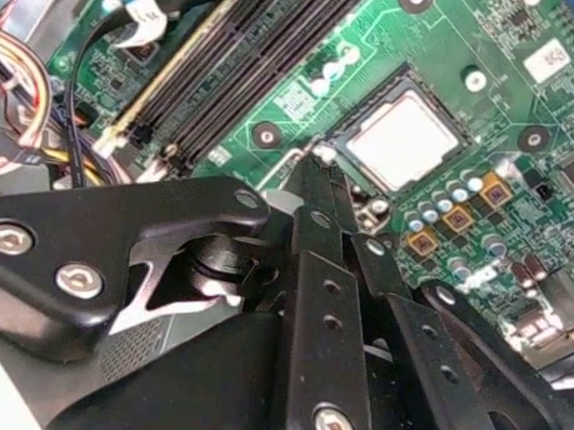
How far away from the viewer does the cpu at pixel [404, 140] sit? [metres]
0.193 m.

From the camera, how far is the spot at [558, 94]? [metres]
0.188 m.

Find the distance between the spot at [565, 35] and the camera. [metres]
0.176 m.

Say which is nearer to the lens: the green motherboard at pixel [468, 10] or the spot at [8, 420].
The spot at [8, 420].

